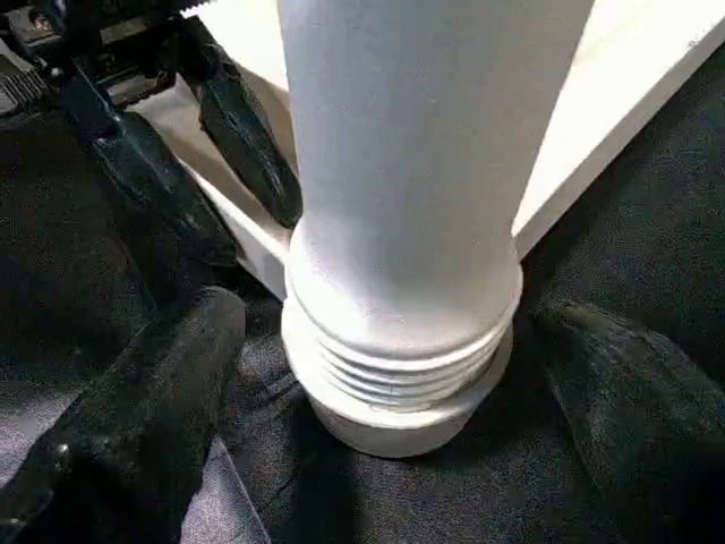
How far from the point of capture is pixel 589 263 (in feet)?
0.65

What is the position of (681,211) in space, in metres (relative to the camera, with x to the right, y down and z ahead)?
(0.154, -0.032, 0.213)

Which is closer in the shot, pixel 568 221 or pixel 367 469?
pixel 367 469

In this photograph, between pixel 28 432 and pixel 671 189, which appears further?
pixel 671 189

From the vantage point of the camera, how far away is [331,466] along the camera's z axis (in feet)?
0.50

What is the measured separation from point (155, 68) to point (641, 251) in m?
0.23

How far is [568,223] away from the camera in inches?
8.24

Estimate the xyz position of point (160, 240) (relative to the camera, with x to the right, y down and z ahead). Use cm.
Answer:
(-9.5, -1.8, 21.0)

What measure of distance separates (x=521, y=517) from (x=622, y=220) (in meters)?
0.14

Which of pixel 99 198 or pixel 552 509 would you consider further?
pixel 99 198

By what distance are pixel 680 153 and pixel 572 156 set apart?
2.57 inches

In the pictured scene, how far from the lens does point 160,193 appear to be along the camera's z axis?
170mm

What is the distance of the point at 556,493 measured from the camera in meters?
0.14

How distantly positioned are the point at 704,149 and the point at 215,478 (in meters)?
0.28

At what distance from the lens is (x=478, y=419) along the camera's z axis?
159mm

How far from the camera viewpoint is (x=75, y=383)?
0.17m

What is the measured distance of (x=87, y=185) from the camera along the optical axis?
234mm

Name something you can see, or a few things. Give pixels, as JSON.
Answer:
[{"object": "corner socket", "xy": [392, 421]}]
